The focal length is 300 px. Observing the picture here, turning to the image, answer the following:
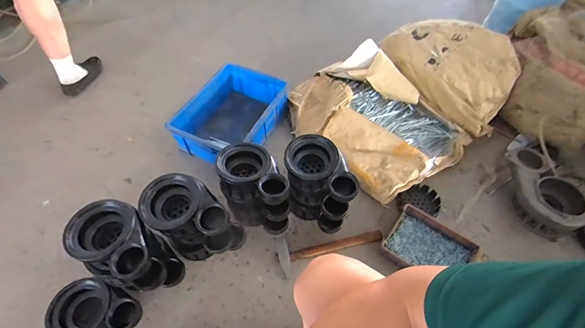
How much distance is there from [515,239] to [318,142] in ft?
2.263

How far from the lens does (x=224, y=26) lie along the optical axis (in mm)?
1388

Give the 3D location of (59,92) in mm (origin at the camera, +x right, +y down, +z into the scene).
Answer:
(-988, -305, 1277)

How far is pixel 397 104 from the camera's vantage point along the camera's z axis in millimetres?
1180

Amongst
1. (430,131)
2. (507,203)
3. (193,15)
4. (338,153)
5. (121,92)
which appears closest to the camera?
(338,153)

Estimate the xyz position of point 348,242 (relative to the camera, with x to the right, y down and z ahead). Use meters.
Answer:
(0.170, 0.241, 0.918)

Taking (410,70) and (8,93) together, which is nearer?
(410,70)

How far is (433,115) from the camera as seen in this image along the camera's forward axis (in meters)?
1.148

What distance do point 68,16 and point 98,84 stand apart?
573mm

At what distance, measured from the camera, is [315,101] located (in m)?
1.185

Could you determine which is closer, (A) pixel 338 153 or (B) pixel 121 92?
(A) pixel 338 153

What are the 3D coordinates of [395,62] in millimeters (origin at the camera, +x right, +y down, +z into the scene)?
(414, -409, 1208)

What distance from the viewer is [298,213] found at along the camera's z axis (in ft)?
3.168

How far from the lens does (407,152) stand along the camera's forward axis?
1.045 meters

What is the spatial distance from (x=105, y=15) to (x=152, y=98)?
734 mm

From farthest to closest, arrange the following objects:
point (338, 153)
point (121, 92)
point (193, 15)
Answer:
1. point (193, 15)
2. point (121, 92)
3. point (338, 153)

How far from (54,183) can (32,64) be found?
758 millimetres

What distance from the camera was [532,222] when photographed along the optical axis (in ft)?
3.091

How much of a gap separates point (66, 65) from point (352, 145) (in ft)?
3.838

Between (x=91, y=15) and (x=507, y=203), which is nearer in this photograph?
(x=507, y=203)

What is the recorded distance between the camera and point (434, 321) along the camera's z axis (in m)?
0.290

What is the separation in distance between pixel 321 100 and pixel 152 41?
90.5 cm

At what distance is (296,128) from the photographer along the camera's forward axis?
1134 millimetres
